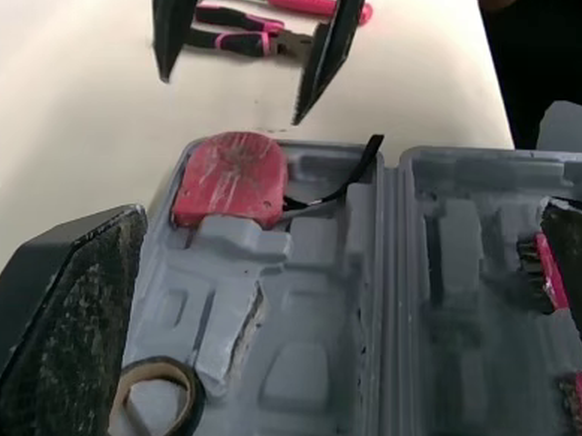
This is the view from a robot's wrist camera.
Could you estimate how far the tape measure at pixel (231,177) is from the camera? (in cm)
31.1 centimeters
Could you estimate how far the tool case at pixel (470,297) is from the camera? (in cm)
25.4 centimeters
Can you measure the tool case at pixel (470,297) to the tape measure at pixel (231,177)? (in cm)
13.2 centimeters
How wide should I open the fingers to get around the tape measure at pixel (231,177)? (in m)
0.054 meters
